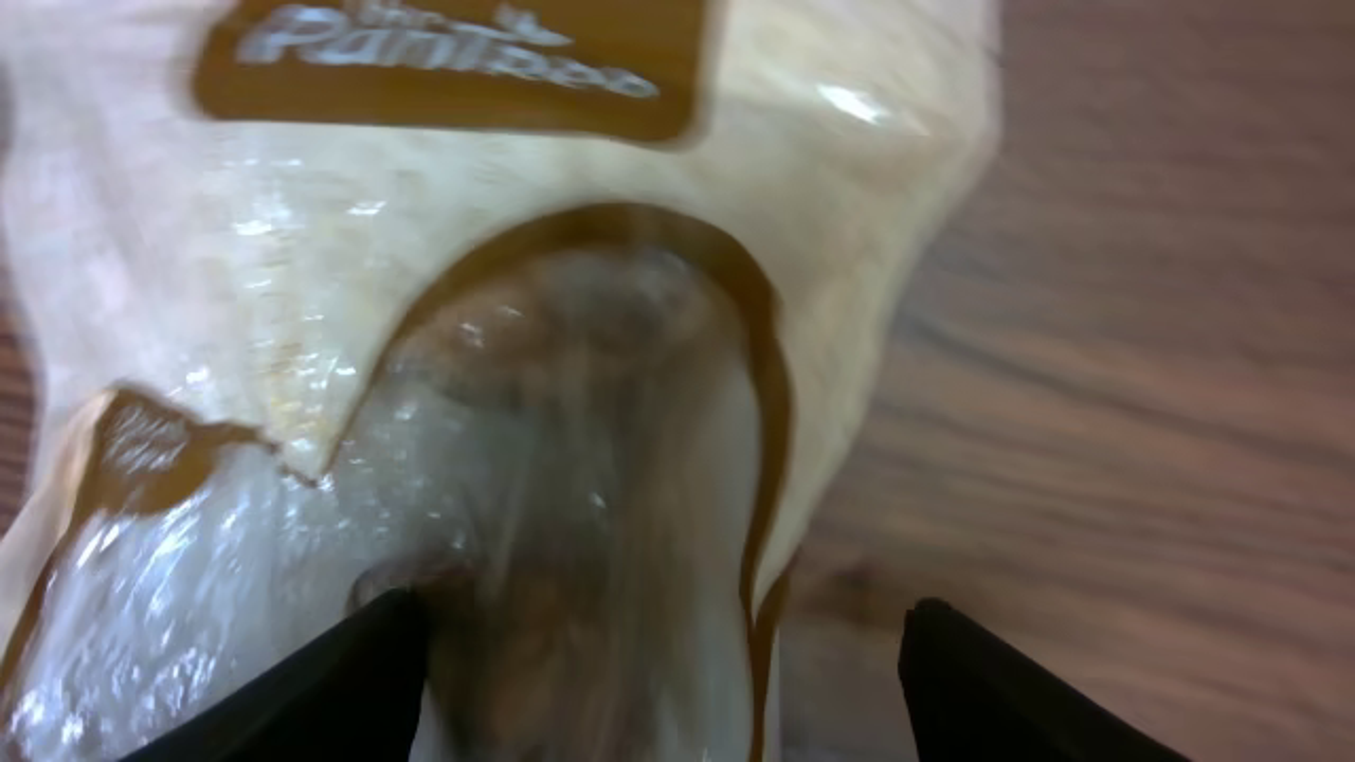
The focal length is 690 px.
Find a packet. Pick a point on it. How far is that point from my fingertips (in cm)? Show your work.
Where the fingertips would meet: pixel (670, 630), depth: about 9.5 cm
Packet: pixel (312, 172), depth: about 10.9 cm
Ahead = object depth - fingertip depth = 10.9 - 9.5 = 1.4 cm
Right of the fingertips: about -5.7 cm
Down from the fingertips: about -6.8 cm
Distance = sqrt(ahead^2 + right^2 + down^2) = sqrt(1.4^2 + (-5.7)^2 + (-6.8)^2) = 9.0 cm
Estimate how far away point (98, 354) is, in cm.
11.0
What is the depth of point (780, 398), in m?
0.112
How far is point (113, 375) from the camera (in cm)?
11.0
